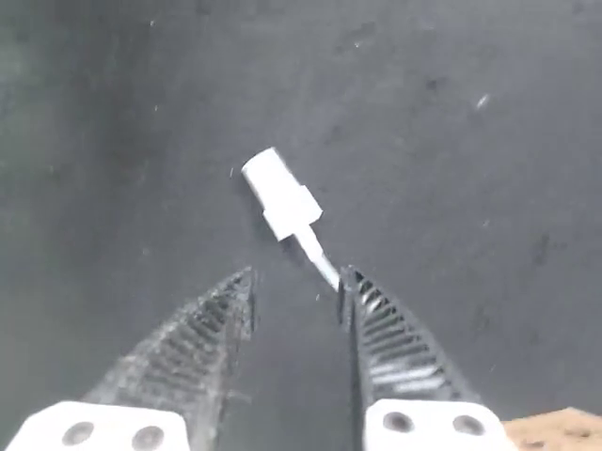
Query: what depth is the spot at column 221, row 39 at
In inches, please.
Result: 9
Query: Checking: how far is the spot at column 66, row 82 from my camera right now? In inches, please.
Result: 8
Query: Depth estimate for the spot at column 323, row 259, please. In inches, please.
Result: 9
Query: Along the viewing direction, how far away is the spot at column 352, row 214? In inches, please.
Result: 9
Query: Distance between the spot at column 323, row 259 and the spot at column 134, row 201 please
In inches, please.
Result: 4
Query: I need to know if the spot at column 134, row 201 is closer than 20 in to the camera. Return a boolean.
Result: true
Query: What's the distance from my viewpoint to the spot at column 416, row 268? In inches, please.
Result: 9
Query: How far into the scene is the spot at column 166, row 272, counting from the camera? In inches, please.
Result: 8
